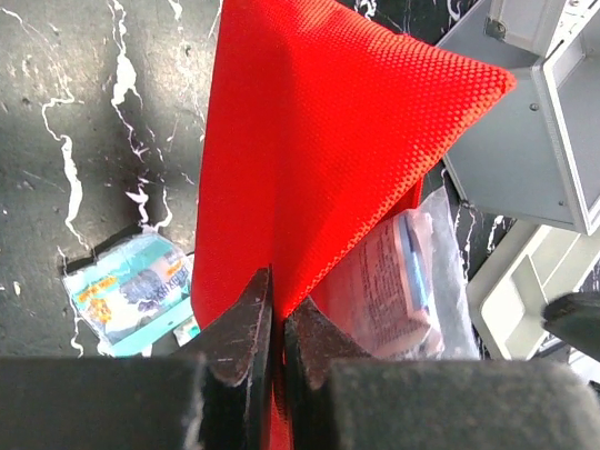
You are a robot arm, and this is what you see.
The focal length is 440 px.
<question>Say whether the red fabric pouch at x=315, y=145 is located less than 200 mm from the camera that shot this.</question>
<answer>Yes</answer>
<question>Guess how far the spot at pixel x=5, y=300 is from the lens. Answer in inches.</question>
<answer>Approximately 9.3 in</answer>
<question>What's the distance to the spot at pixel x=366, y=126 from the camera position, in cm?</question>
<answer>Approximately 9.8 cm</answer>
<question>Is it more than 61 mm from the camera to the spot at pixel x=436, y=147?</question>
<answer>Yes</answer>
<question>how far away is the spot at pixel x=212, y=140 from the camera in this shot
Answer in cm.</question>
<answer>Approximately 16.2 cm</answer>
